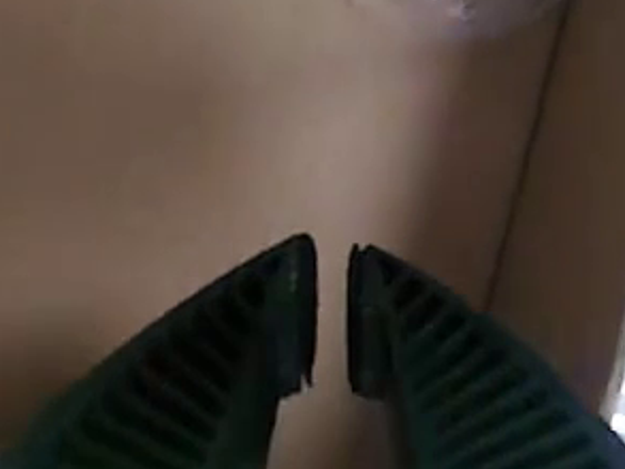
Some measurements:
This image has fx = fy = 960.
What distance separates point (129, 256) from the camera?
(1) 17.5 centimetres
(2) 8.1 centimetres
=> 1
depth from camera for point (195, 60)
(1) 39.2 centimetres
(2) 17.5 centimetres
(3) 26.2 centimetres
=> 2
Please compute the straight-line distance between point (111, 209) and point (131, 33).
(1) 3.2 centimetres
(2) 2.1 centimetres
=> 1
Under 30 centimetres from the camera, point (291, 201)?
(1) Yes
(2) No
=> 1
For this image, determine the depth of point (289, 82).
(1) 17.7 centimetres
(2) 29.9 centimetres
=> 1
What's the distance to point (111, 209) from the camera position?
(1) 17.5 centimetres
(2) 47.3 centimetres
(3) 28.7 centimetres
=> 1
So how far is point (195, 60) from point (289, 82) (centimetres)?
=> 1.7 centimetres.
Not the pixel distance, the real one: how far is point (129, 256) from point (291, 201)?
(1) 6.2 centimetres
(2) 12.5 centimetres
(3) 1.5 centimetres
(4) 3.0 centimetres
=> 4
